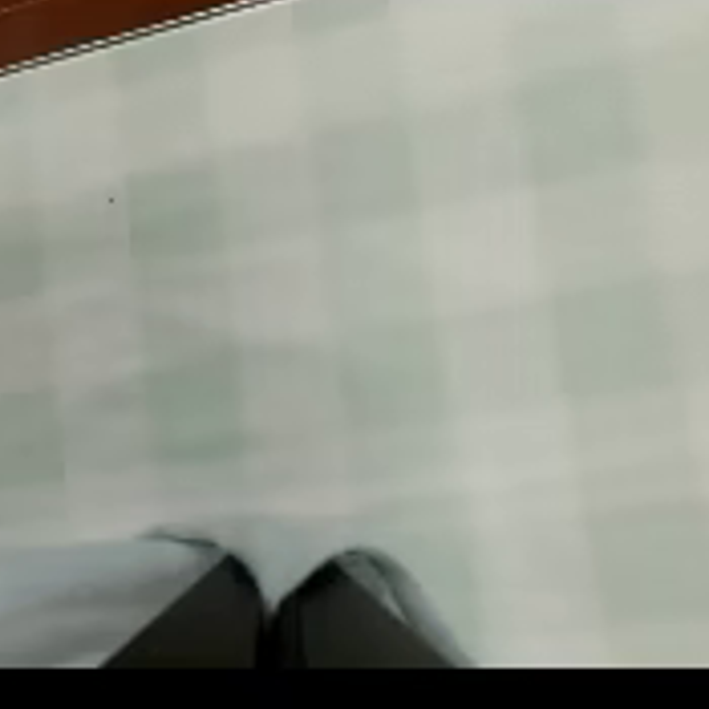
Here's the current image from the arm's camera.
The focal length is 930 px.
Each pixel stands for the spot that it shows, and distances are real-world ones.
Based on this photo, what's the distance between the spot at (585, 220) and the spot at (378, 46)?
10.9 cm.

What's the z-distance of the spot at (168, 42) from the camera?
38.8 cm.

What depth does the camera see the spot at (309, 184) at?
37.1 cm.

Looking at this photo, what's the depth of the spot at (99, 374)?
37.2 cm.

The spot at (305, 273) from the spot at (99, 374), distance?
9.4 cm.

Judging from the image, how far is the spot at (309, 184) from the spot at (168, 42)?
8.9 cm.

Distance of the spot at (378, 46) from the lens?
37.6 cm.

